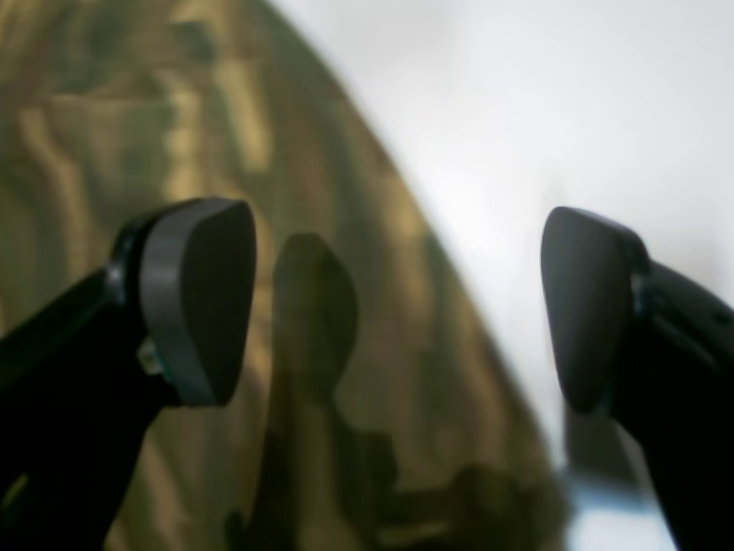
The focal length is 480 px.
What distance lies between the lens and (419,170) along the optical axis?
5.19 inches

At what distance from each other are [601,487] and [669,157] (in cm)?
8.1

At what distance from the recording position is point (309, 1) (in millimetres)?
146

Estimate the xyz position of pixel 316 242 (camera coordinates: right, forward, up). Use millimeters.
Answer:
(-12, 116, 8)

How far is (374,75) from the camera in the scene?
13.8 cm

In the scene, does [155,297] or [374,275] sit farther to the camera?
[374,275]

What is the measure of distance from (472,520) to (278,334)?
61 mm

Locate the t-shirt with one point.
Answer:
[9, 184]

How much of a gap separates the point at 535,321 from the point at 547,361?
0.034ft

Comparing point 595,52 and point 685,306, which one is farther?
point 595,52

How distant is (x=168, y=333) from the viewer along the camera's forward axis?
0.073 meters

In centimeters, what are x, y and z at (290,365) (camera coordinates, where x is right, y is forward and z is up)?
(-1.8, 11.6, -2.2)

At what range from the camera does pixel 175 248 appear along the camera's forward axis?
0.237 ft

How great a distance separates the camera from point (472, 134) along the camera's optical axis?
0.127 metres

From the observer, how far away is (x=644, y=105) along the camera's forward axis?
112 mm

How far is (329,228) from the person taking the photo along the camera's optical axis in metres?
0.115

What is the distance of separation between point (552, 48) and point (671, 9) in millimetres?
28
